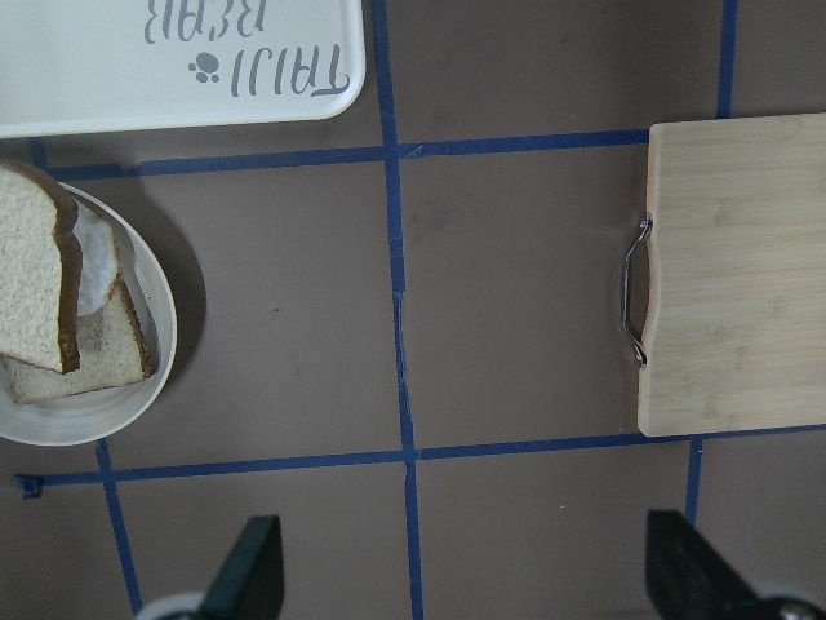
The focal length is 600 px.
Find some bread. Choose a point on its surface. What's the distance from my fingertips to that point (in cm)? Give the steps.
Where the fingertips would meet: at (459, 526), depth ≈ 16.0 cm
Bread: at (41, 257), depth ≈ 38.2 cm
Forward = object depth − fingertip depth = 38.2 − 16.0 = 22.2 cm
Right of the fingertips ≈ -25.1 cm
Down from the fingertips ≈ -9.1 cm
Total distance = √(forward² + right² + down²) = √(22.2² + (-25.1)² + (-9.1)²) = 34.7 cm
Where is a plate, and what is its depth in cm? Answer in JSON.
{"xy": [81, 419], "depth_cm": 45.4}
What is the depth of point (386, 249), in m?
0.442
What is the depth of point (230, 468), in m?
0.487
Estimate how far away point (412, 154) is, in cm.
42.4
